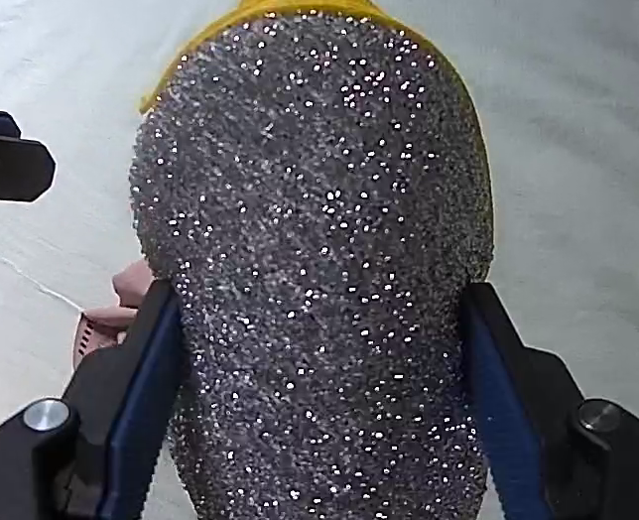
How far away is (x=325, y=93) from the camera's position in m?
0.11

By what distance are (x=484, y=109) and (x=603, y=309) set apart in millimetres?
117

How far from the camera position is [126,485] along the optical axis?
77 millimetres

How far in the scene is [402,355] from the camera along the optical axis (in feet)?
0.36

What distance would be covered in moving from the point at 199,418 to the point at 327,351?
28 millimetres

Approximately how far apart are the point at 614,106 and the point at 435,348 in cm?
21.9

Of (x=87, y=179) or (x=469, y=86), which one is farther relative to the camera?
(x=87, y=179)

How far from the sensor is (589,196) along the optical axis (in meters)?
0.26

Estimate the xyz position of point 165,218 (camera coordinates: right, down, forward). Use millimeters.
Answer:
(-29, -7, 114)

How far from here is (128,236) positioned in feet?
1.08

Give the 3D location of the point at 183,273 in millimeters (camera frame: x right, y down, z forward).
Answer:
(-25, 3, 113)

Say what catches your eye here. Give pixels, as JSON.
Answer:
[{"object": "sock", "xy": [129, 296]}]

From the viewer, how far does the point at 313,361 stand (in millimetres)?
107

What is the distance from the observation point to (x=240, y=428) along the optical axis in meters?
0.11

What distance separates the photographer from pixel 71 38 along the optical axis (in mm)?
415

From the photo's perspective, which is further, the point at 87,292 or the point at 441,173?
the point at 87,292

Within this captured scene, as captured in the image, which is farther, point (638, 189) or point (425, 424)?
point (638, 189)

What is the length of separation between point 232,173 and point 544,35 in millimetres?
254
